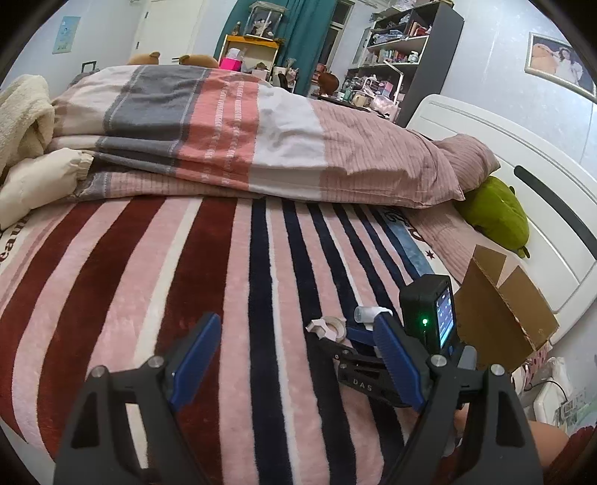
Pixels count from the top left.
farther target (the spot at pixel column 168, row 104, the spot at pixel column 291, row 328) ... the spot at pixel column 168, row 104
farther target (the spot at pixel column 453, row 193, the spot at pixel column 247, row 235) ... the spot at pixel column 453, row 193
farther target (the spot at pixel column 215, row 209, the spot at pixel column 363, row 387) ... the spot at pixel column 215, row 209
